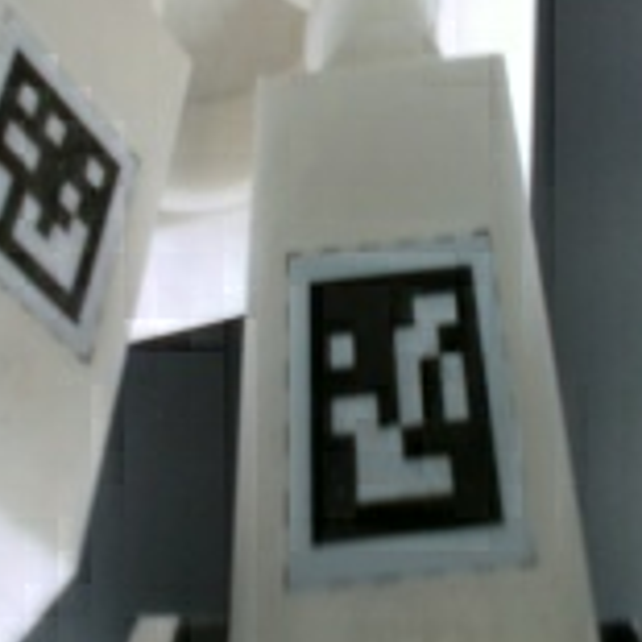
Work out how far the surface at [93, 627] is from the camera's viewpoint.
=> 29.1 cm
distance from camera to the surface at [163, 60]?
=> 13.0 cm
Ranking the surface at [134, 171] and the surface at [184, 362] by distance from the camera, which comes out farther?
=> The surface at [184, 362]
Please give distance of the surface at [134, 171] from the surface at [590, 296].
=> 14.7 cm
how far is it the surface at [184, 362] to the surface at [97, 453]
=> 11.4 cm
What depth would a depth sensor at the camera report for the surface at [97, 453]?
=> 10.7 cm
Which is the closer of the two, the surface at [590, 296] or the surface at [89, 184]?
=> The surface at [89, 184]
